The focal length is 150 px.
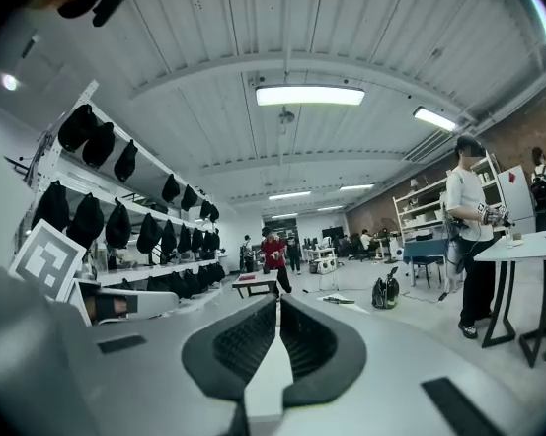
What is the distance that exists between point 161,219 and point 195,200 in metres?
0.492

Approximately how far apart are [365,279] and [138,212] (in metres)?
3.962

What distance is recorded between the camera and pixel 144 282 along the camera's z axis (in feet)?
2.587

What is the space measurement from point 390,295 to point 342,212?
4.029m

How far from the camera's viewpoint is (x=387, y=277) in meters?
1.647

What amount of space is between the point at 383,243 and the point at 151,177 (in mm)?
5841

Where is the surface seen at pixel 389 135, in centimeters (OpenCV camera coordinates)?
(241.1, -173.4, 238.8)

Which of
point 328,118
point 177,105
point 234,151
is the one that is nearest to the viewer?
point 177,105

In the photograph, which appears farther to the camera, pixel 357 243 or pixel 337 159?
pixel 357 243

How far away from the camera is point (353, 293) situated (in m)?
2.378

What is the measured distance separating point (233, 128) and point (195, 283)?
2.165 metres

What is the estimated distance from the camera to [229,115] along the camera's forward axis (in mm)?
1833

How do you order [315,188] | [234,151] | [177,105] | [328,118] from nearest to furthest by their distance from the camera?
1. [177,105]
2. [328,118]
3. [234,151]
4. [315,188]

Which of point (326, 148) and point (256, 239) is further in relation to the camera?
point (256, 239)

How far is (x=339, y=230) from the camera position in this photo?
5138 millimetres

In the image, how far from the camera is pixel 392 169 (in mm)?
3804

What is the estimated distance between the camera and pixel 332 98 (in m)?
1.302

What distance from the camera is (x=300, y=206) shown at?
5.007m

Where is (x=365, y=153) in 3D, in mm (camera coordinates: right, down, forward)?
(2136, -1508, 2954)

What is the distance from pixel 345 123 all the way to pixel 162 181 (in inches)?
109.30

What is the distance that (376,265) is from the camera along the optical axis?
3786 mm

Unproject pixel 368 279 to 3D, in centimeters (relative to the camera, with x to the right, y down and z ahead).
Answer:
(216.1, 140.0, 287.4)

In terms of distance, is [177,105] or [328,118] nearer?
[177,105]
